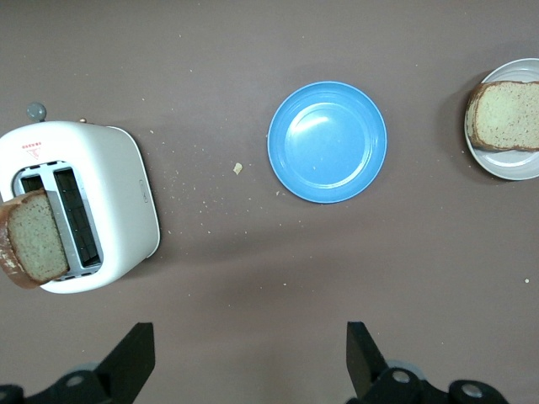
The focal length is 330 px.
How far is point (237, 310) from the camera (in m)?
0.603
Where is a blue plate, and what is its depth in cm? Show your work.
Position in the image: (328, 135)
Endpoints: (327, 82), (327, 203)
Apparent size = 203 - 82 = 121 px
Actual size: about 20.0 cm
Distance from the camera = focal length * actual size / apparent size = 330 * 20.0 / 121 = 54.5 cm
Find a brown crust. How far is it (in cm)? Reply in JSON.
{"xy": [10, 264], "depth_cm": 34.4}
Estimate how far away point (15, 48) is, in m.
0.529
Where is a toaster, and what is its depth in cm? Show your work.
Position in the image: (87, 164)
Endpoints: (56, 121), (101, 286)
Apparent size = sqrt((101 - 56)^2 + (286 - 121)^2) = 171 px
Actual size: about 21.5 cm
Distance from the camera = focal length * actual size / apparent size = 330 * 21.5 / 171 = 41.5 cm
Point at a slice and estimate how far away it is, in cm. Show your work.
Position in the image: (32, 256)
Endpoints: (14, 198), (40, 284)
Apparent size = sqrt((40 - 14)^2 + (284 - 198)^2) = 90 px
Actual size: about 10.1 cm
Distance from the camera = focal length * actual size / apparent size = 330 * 10.1 / 90 = 37.0 cm
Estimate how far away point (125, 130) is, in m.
0.540
